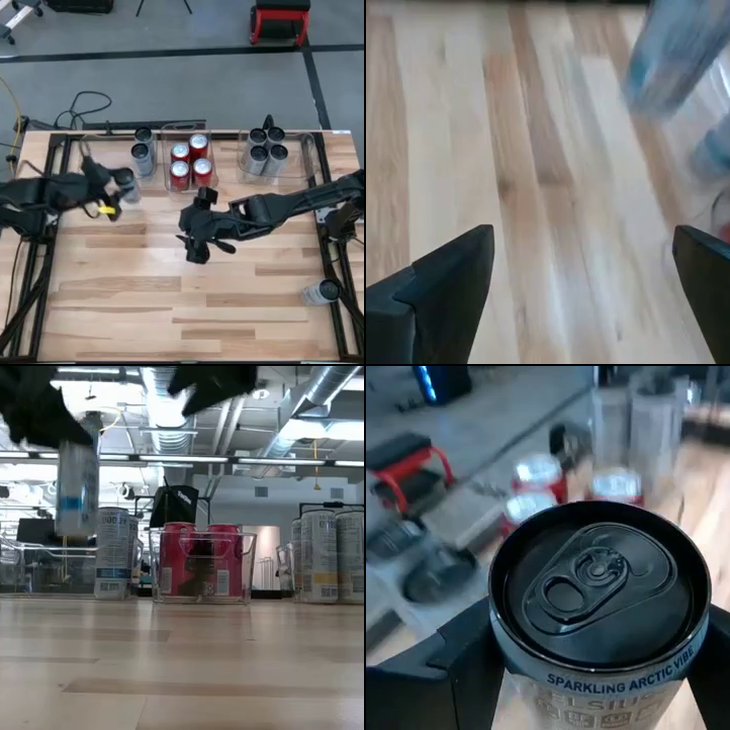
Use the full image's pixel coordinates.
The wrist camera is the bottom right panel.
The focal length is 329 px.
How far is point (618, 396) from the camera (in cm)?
43.6
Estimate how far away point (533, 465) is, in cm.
37.3
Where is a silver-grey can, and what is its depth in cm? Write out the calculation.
Pixel: (598, 604)
Endpoints: (489, 615), (708, 615)
Size in pixels = 708 - 489 = 219 px
Actual size ≈ 5.2 cm
Depth = focal length × actual size / size in pixels = 329 × 5.2 / 219 = 7.8 cm
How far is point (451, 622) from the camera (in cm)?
8.1
